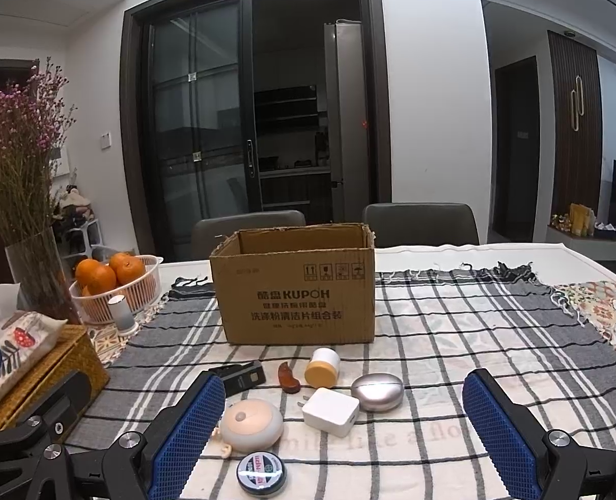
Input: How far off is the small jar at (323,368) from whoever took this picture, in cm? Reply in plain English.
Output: From the viewpoint of this photo, the small jar at (323,368) is 35.5 cm away.
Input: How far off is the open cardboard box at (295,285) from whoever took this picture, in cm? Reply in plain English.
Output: From the viewpoint of this photo, the open cardboard box at (295,285) is 42.5 cm away.
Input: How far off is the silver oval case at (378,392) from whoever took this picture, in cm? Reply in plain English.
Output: From the viewpoint of this photo, the silver oval case at (378,392) is 31.8 cm away.
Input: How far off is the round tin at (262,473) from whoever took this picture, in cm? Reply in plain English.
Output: From the viewpoint of this photo, the round tin at (262,473) is 23.5 cm away.
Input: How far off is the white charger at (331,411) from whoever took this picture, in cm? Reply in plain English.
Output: From the viewpoint of this photo, the white charger at (331,411) is 30.2 cm away.
